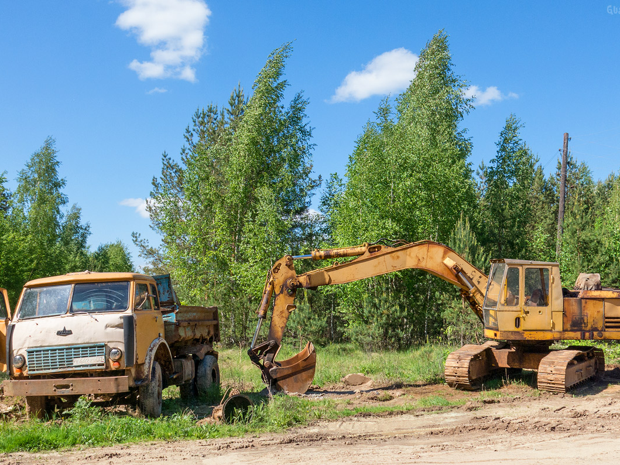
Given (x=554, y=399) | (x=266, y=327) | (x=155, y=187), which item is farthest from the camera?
(x=155, y=187)

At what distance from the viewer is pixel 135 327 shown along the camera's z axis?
8.37 meters

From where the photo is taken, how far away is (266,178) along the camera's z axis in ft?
77.6

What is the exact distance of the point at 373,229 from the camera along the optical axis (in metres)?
19.9

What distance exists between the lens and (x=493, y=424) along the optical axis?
821 centimetres

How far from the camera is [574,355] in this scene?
36.1 feet

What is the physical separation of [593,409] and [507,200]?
1693 cm

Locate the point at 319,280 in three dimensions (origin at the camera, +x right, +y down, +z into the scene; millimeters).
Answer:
(205, 1042, 11390)

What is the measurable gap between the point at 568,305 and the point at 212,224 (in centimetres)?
1622

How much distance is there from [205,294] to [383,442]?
17.1 metres

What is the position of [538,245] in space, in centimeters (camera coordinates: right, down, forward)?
(1050, 60, 2387)

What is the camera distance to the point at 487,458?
6.30 metres

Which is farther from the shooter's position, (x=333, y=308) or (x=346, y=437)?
(x=333, y=308)

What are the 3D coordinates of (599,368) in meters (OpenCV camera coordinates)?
(7.14, 3.34, 12.82)

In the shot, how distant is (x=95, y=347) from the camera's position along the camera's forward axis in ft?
26.5

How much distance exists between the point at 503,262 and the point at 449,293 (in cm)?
916

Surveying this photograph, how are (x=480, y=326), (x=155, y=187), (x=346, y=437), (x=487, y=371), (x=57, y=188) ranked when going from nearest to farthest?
(x=346, y=437) → (x=487, y=371) → (x=480, y=326) → (x=155, y=187) → (x=57, y=188)

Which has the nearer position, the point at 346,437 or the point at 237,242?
the point at 346,437

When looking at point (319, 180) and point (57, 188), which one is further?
point (57, 188)

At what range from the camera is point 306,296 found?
67.1 feet

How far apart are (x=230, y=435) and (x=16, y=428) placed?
10.5 ft

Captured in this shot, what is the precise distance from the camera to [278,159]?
2420 centimetres

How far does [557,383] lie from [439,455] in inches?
207
